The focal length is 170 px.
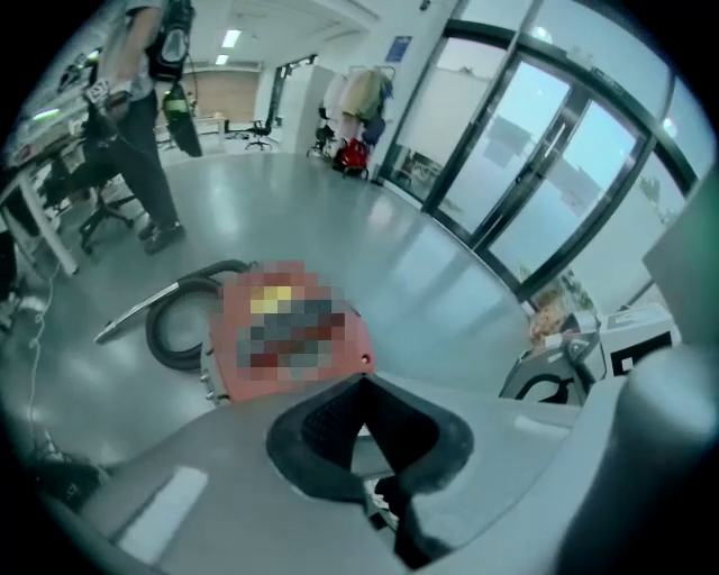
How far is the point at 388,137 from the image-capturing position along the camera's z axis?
5.777ft

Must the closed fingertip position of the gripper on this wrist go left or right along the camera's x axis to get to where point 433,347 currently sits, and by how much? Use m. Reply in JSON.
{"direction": "right", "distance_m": 0.324}

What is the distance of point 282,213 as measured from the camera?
1048 millimetres

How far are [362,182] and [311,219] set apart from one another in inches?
53.56

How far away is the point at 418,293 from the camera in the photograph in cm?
92.9

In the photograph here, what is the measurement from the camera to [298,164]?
1876 mm

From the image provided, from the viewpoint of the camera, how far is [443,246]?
1.48m

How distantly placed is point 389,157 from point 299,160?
4.256ft

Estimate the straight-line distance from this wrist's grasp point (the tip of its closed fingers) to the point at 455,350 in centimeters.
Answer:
82.1

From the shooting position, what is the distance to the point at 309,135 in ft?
7.22

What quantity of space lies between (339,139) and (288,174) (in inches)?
35.50

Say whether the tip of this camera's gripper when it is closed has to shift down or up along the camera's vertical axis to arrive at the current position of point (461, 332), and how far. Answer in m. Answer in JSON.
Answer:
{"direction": "down", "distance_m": 0.192}

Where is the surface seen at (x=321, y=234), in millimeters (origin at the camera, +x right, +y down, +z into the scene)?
(-244, -338, 1013)

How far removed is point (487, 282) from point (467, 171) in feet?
4.14

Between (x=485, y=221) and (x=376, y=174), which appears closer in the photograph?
(x=485, y=221)

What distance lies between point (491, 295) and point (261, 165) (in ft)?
9.09

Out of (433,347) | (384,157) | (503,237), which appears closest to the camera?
(433,347)

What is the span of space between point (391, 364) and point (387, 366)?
24 mm

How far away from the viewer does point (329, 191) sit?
1.50 meters

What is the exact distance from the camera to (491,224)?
1.47 m

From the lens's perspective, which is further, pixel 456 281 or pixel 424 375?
pixel 456 281

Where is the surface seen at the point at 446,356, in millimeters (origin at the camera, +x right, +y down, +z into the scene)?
(399, 320, 709)

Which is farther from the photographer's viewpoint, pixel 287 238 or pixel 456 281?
pixel 456 281

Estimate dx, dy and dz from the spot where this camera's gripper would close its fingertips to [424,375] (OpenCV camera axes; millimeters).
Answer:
(248, 302, 509)

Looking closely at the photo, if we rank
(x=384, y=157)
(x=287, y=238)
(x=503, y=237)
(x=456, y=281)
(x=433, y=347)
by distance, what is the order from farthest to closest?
(x=384, y=157), (x=503, y=237), (x=456, y=281), (x=287, y=238), (x=433, y=347)

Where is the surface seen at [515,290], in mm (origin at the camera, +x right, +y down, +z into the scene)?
(1602, 22, 1401)

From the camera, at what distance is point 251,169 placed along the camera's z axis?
146.1cm
